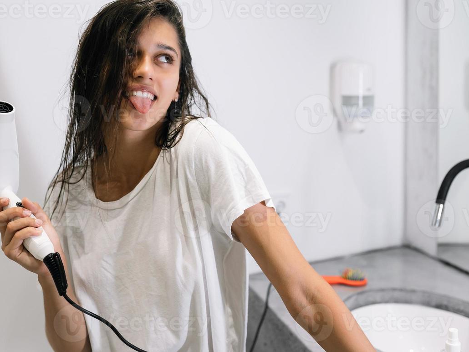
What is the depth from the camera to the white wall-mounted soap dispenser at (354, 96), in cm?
125.1
